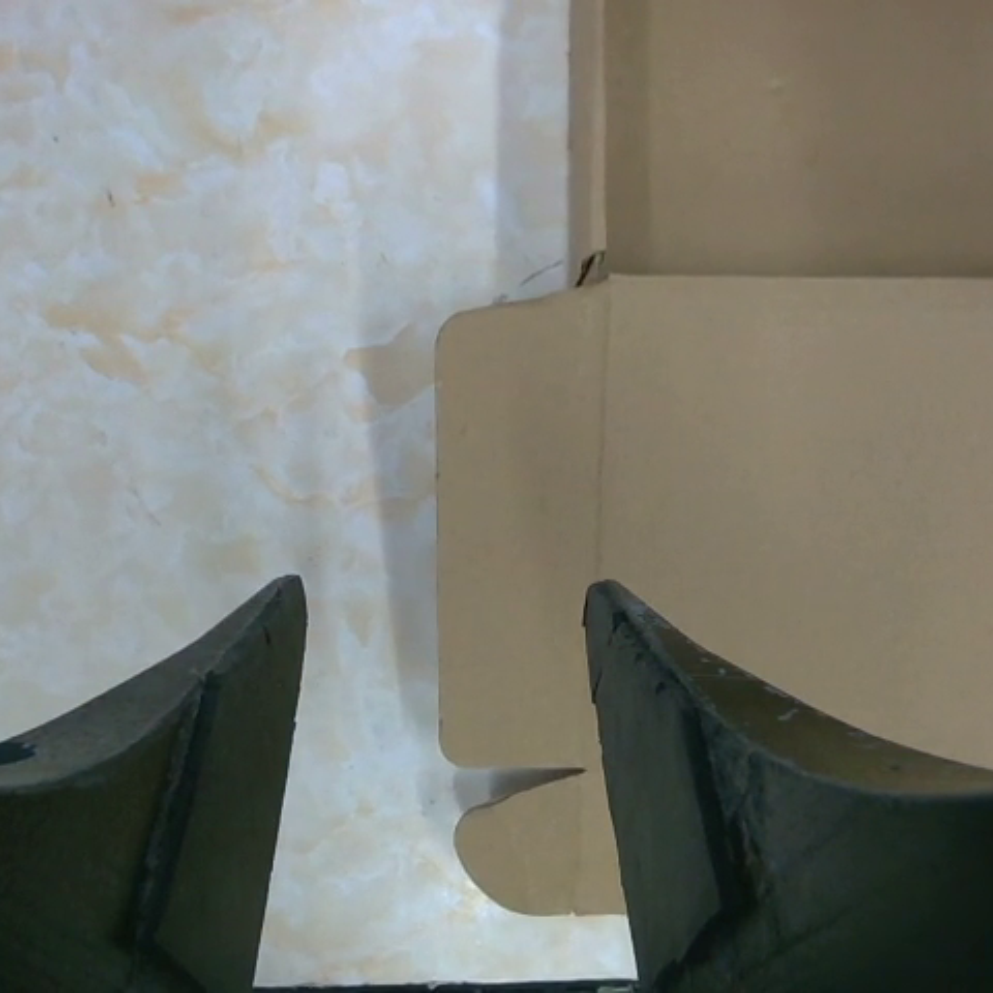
To be in line with the box at (814, 418), the fingertips should slide 5 inches right.
The forward distance from the fingertips along the approach axis to the box at (814, 418) is 5 inches.
